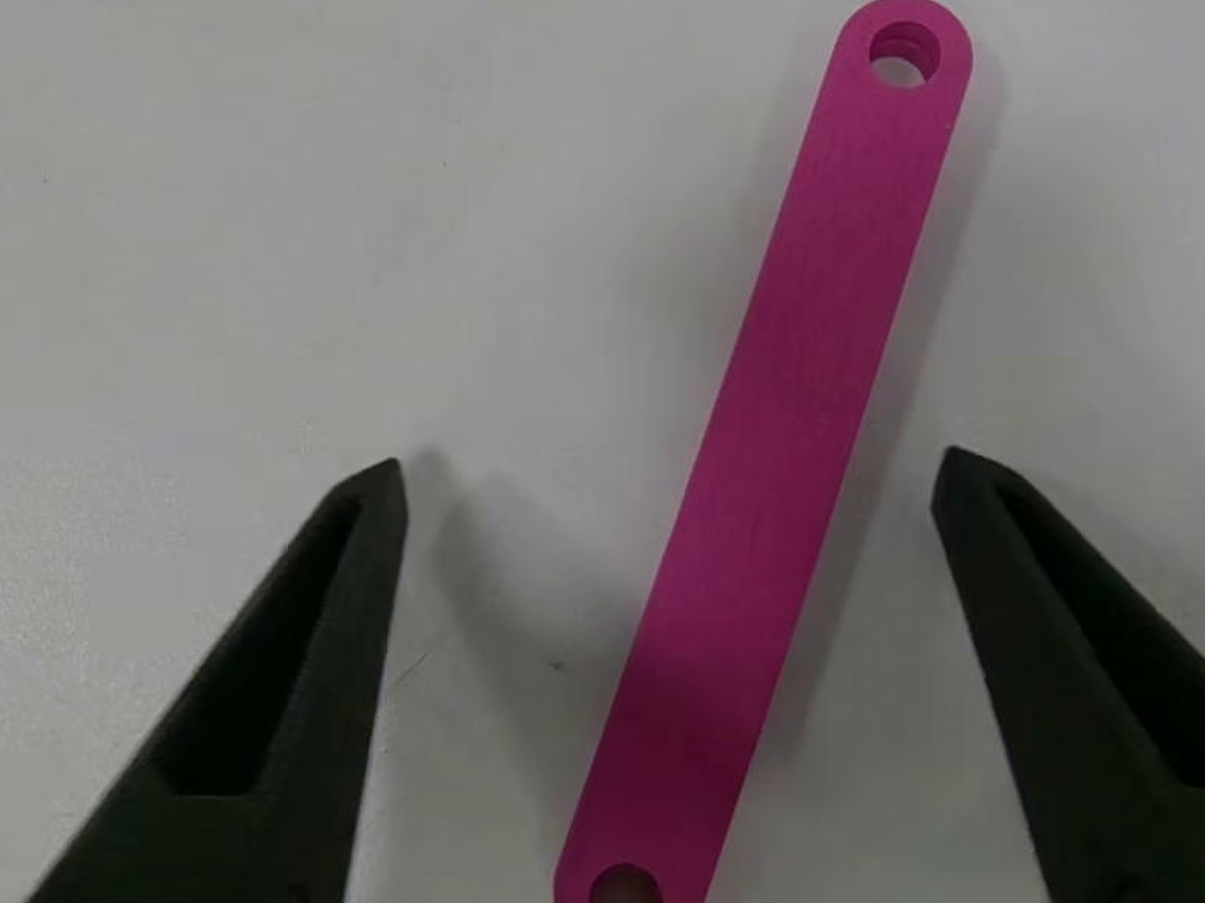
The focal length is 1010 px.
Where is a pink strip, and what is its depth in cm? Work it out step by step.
Pixel: (671, 762)
Opposite edges: (695, 460), (832, 506)
Span in pixels = √((832 − 695)² + (506 − 460)²) = 145 px
True span ≈ 1.8 cm
Distance from the camera = focal length × true span ÷ span in pixels = 1010 × 1.8 ÷ 145 = 12.5 cm
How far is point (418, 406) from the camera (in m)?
0.137
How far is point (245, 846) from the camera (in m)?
0.078
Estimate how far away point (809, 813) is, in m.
0.127
